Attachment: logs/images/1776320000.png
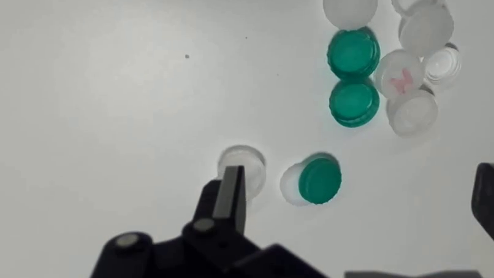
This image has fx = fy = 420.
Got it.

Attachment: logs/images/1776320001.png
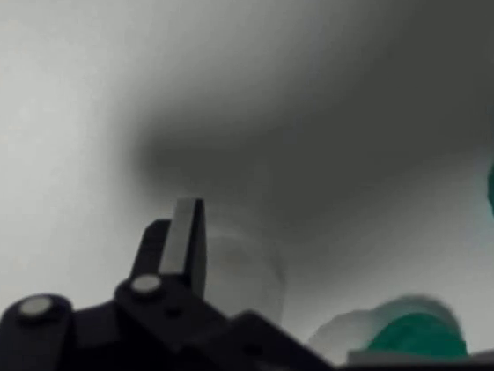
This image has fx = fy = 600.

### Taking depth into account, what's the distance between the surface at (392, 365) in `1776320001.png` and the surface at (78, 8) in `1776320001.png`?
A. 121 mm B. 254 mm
A. 121 mm

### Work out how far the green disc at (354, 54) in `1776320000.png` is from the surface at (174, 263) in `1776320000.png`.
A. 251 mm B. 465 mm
A. 251 mm

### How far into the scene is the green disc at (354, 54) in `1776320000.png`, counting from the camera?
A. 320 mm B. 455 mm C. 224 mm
A. 320 mm

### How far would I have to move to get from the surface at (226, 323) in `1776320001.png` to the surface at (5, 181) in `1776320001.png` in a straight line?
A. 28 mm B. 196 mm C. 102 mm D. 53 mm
C. 102 mm

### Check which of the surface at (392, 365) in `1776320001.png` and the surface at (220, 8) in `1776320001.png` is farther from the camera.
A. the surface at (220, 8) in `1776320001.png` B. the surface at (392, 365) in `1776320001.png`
A. the surface at (220, 8) in `1776320001.png`

